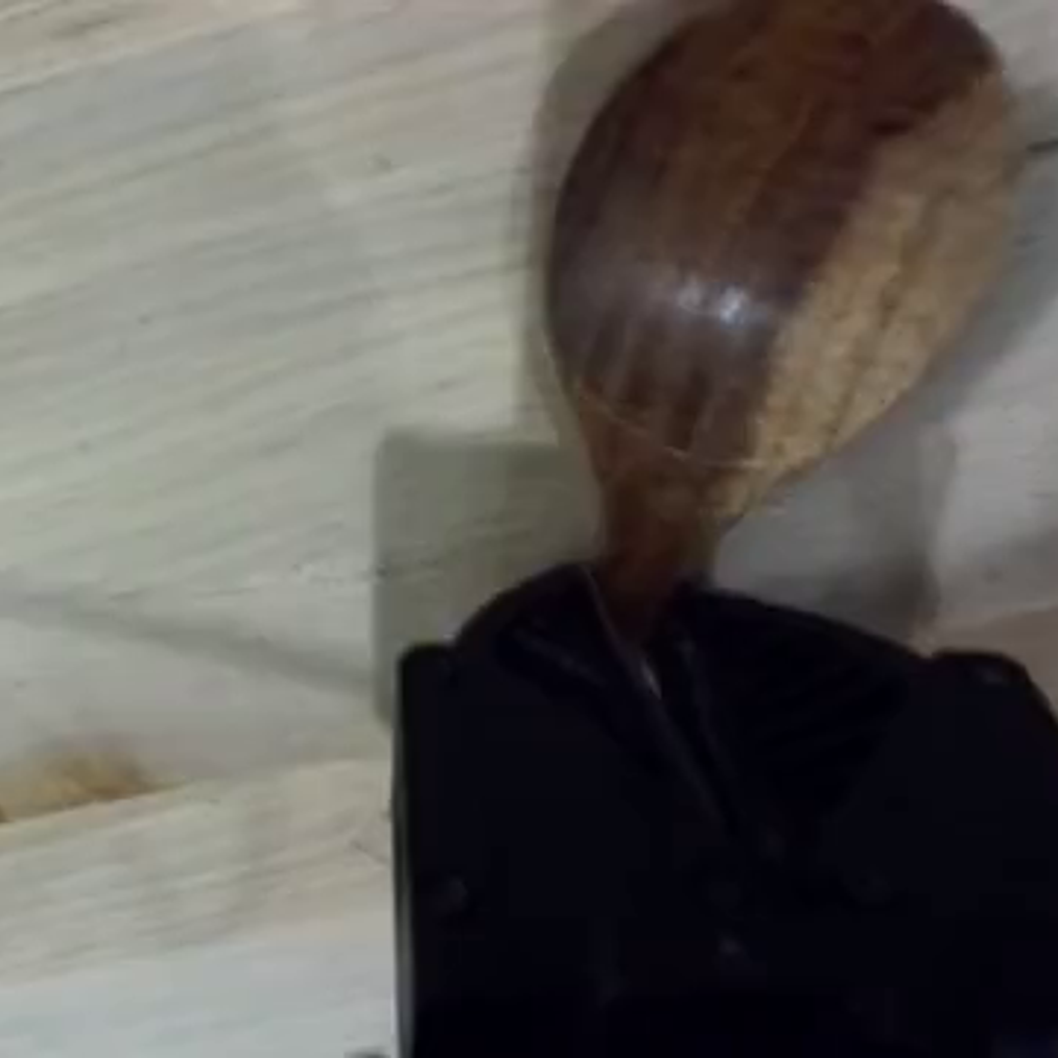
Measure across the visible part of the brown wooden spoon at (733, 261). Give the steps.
Physical size ≈ 6.7 cm
Opposite edges: (601, 119), (877, 416)
Size in pixels = √((877 − 601)² + (416 − 119)²) = 405 px
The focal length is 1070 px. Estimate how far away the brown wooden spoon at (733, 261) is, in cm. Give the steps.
Depth = focal length × physical size ÷ size in pixels = 1070 × 6.7 ÷ 405 = 17.7 cm
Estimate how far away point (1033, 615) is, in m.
0.213
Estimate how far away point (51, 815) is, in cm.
23.1
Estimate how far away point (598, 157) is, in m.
0.172
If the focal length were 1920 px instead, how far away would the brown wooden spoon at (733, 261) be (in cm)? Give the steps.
Depth = focal length × physical size ÷ size in pixels = 1920 × 6.7 ÷ 405 = 31.8 cm
